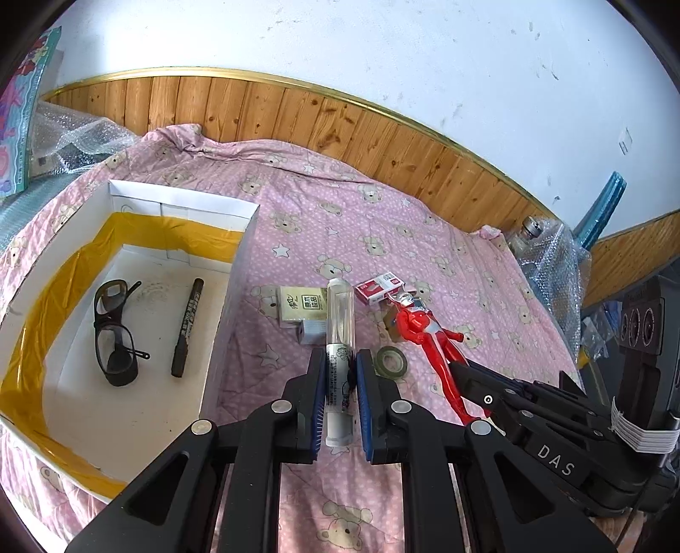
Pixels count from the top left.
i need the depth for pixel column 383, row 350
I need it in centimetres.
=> 34.9 centimetres
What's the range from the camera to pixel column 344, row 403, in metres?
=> 0.116 metres
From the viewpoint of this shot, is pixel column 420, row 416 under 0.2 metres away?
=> yes
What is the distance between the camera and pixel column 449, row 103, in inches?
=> 18.6 inches
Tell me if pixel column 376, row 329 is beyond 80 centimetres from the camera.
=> no
